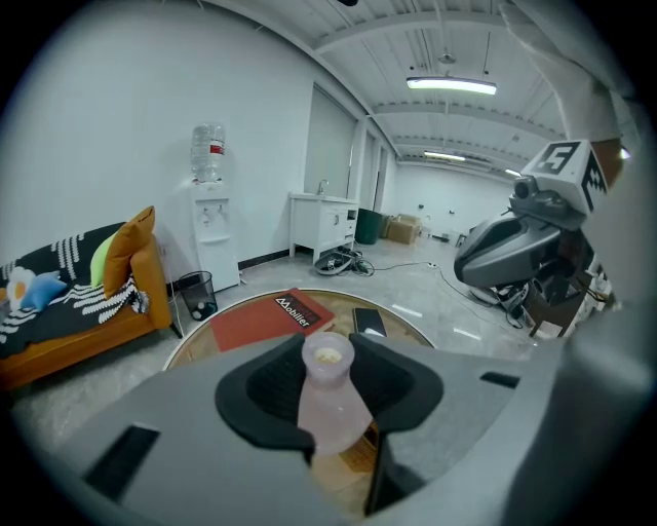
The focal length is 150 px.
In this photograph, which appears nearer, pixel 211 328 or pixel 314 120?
pixel 211 328

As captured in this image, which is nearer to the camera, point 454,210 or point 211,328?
point 211,328

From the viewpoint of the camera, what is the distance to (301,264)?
1866 mm

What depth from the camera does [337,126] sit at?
230.6cm

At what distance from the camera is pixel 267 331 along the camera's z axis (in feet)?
0.961

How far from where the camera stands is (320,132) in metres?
2.035

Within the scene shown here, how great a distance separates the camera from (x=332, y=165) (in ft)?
8.318

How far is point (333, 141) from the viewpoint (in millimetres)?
2350

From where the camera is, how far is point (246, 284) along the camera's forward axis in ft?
4.383

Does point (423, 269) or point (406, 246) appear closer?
point (423, 269)

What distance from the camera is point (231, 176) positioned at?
1183 mm

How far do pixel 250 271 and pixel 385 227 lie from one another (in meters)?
3.342

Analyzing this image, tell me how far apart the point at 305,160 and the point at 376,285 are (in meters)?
1.780

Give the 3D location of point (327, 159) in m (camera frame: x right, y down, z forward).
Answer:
(0.000, -1.748, 2.392)

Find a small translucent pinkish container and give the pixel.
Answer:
(331, 406)

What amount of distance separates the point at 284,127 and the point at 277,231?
1238 mm

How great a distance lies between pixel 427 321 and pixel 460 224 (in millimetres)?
5711

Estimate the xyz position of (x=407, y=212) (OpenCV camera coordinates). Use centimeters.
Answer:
(316.2, -196.0, 566.0)
